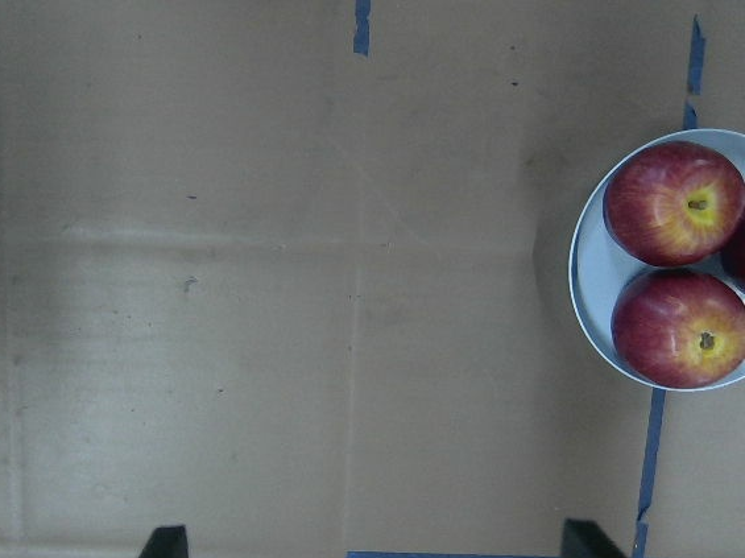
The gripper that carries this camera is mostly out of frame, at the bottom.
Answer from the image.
Prompt: pointing at the plate seen at (592, 318): required horizontal and vertical move
Give it in metres.
Response: right: 0.176m, up: 0.029m

Prompt: How far is the plate seen at (592, 318) beyond where the jaws currently end, along the gripper axis, in metres?
Response: 0.283m

